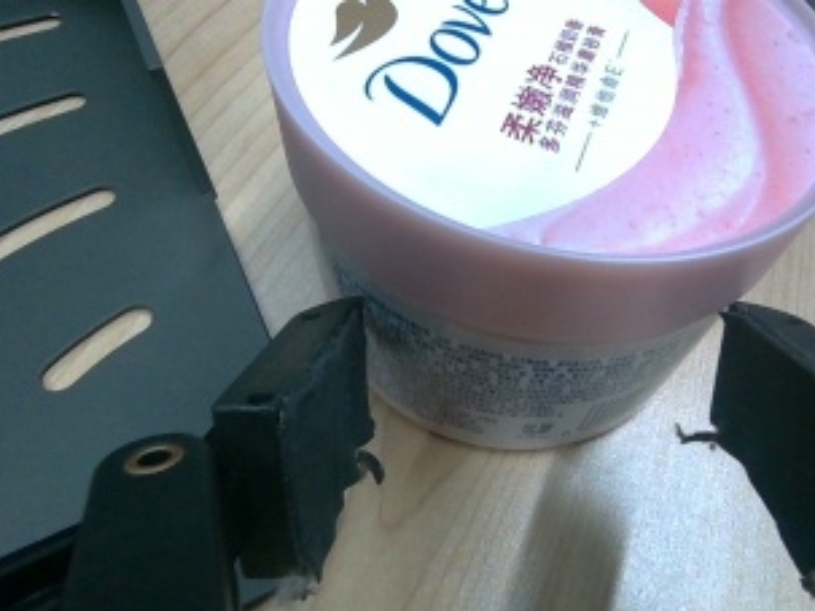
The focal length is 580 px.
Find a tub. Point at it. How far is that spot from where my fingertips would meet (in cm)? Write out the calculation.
Where the fingertips would meet: at (542, 357), depth ≈ 11.2 cm
Tub: at (552, 162), depth ≈ 6.9 cm
Ahead = object depth - fingertip depth = 6.9 - 11.2 = -4.3 cm
Right of the fingertips ≈ -0.3 cm
Down from the fingertips ≈ -2.6 cm
Straight-line distance = √(ahead² + right² + down²) = √((-4.3)² + (-0.3)² + (-2.6)²) = 5.0 cm
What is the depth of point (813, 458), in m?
0.069
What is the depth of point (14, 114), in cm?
16.2
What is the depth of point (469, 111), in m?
0.071
